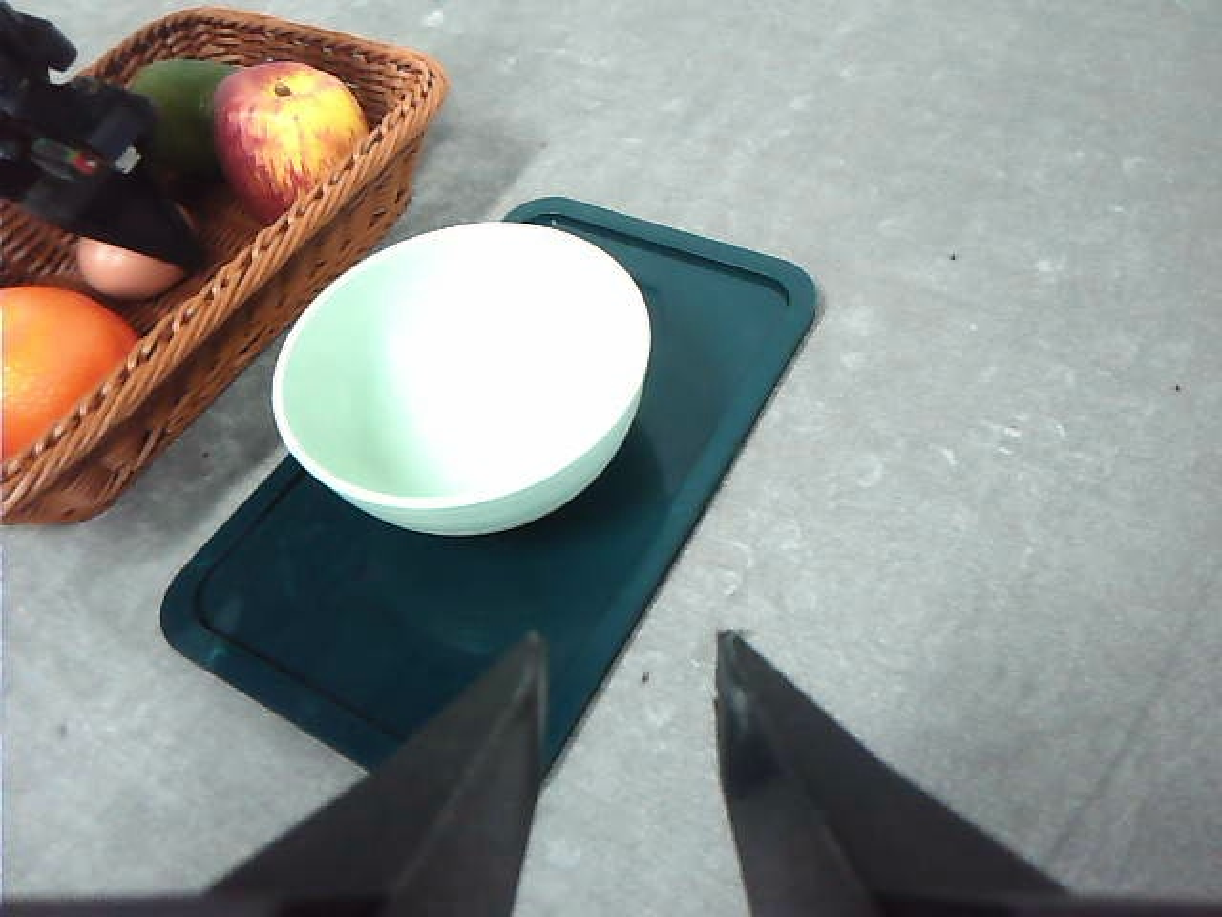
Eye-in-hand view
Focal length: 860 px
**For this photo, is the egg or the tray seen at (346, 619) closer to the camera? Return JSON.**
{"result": "tray"}

